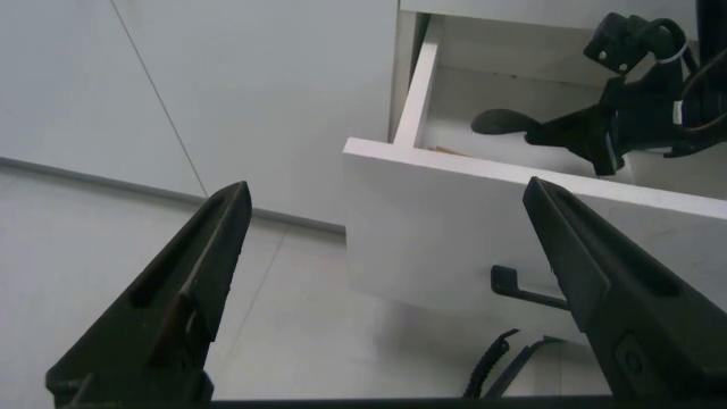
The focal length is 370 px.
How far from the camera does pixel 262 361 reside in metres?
0.716

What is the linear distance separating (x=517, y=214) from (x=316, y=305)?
1.952 ft

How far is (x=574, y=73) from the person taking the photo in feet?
2.124

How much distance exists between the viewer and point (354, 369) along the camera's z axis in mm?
708

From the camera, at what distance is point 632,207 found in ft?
0.782

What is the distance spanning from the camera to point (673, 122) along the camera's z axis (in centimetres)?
32.4

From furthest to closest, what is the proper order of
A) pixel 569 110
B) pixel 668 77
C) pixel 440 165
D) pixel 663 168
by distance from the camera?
pixel 569 110 > pixel 663 168 > pixel 668 77 > pixel 440 165

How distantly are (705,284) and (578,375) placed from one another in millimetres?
488

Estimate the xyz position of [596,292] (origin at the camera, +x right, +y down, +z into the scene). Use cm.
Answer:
(5.6, 2.0, 9.0)

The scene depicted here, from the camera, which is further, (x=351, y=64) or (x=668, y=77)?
(x=351, y=64)

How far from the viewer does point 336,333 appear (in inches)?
29.58

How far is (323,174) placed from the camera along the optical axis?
68.8 cm

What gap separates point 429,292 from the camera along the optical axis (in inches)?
15.69

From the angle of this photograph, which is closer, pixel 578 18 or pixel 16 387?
pixel 578 18

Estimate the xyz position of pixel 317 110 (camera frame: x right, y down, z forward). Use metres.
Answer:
(-0.076, -0.153, 0.575)

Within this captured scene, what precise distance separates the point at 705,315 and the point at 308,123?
575 mm

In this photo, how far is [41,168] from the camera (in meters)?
1.028

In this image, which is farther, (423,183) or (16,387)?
(16,387)

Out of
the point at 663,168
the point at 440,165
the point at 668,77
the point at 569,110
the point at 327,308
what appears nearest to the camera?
the point at 440,165

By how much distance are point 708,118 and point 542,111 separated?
1.020 ft

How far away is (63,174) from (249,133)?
2.514ft

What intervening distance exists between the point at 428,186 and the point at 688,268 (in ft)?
0.669

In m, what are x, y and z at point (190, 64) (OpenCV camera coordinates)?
(-0.270, -0.223, 0.561)
